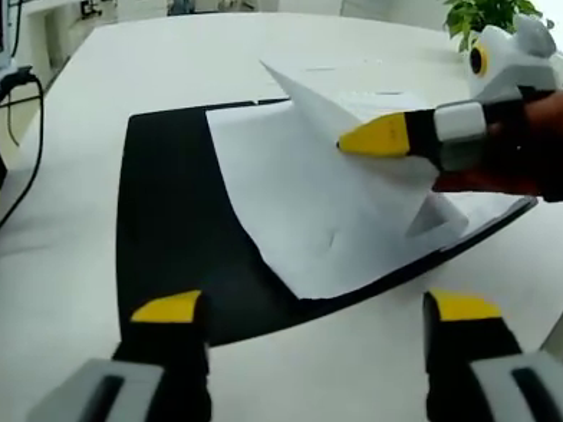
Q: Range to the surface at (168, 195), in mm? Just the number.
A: 281
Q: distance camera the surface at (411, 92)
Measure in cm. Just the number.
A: 51.2
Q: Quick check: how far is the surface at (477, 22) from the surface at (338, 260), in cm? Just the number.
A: 90.3
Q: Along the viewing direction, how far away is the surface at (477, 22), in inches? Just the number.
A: 25.3
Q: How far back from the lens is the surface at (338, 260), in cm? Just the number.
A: 24.2
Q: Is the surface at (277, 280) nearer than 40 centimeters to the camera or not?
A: Yes.
